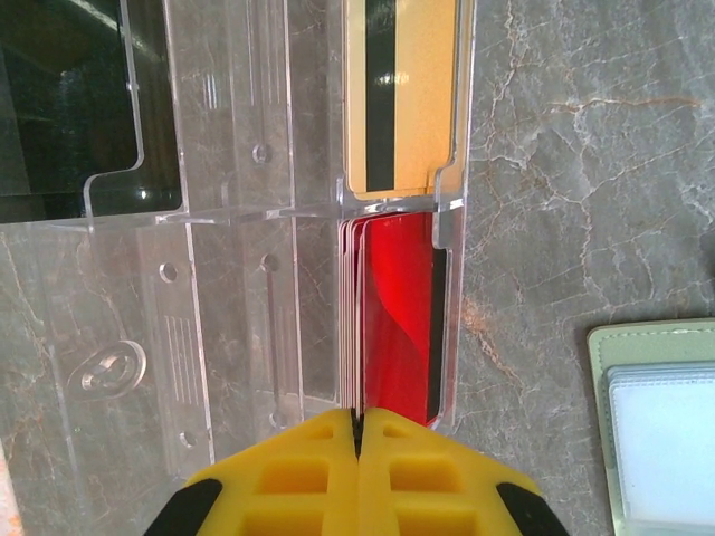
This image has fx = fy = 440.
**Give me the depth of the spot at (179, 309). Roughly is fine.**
~23 centimeters

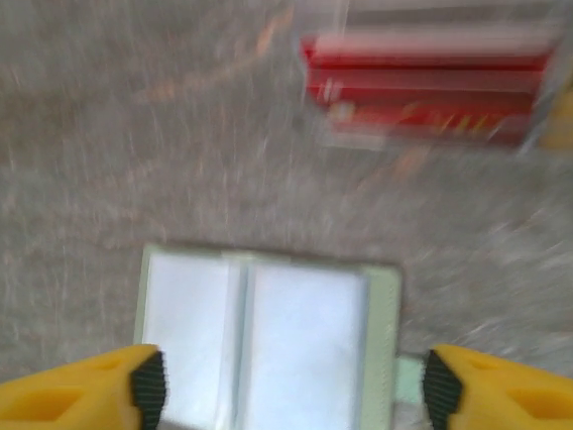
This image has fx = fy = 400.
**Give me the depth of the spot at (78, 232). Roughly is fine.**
~28 centimeters

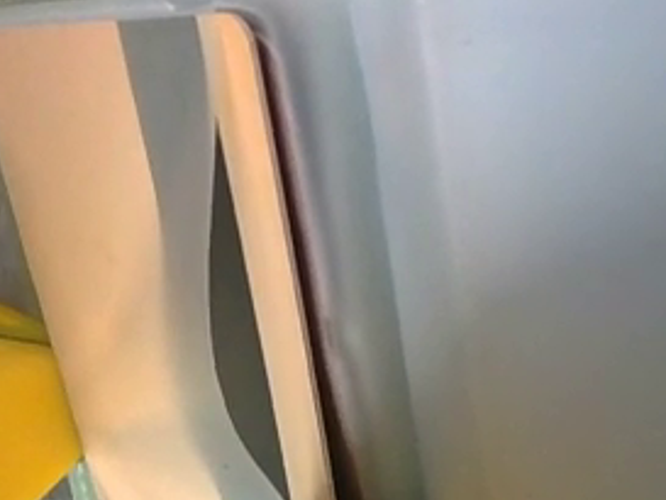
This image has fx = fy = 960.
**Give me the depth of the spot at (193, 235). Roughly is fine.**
~10 centimeters

